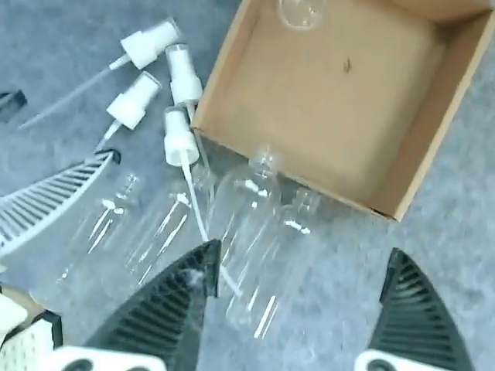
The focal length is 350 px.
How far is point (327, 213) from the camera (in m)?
0.270
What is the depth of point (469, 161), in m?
0.266
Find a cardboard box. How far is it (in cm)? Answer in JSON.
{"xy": [348, 116], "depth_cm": 26.4}
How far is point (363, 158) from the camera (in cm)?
26.5
